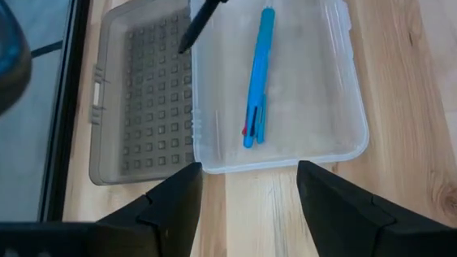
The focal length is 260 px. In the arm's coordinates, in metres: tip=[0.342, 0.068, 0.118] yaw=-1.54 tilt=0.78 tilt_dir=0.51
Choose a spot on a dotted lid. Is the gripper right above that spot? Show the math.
Dotted lid: at (141, 102)
Where the gripper would land: (303, 195)
Error right in the image ~ -0.172 m
Error up in the image ~ 0.112 m
Image right, in the arm's axes = (cos(yaw), sin(yaw)) = (cos(-1.54), sin(-1.54)) = (0.031, -1.000)
Image up, in the arm's axes = (-sin(yaw), cos(yaw)) = (1.000, 0.031)
Move = error right * image right + error up * image up = -0.172 * (0.031, -1.000) + 0.112 * (1.000, 0.031) = (0.107, 0.175) m
New position = tip + move = (0.342, 0.068) + (0.107, 0.175) = (0.449, 0.243) m
Distance to move = sqrt(0.107**2 + 0.175**2) = 0.205 m
Lined up (within 0.02 m)? 0.205 >= 0.02, so no
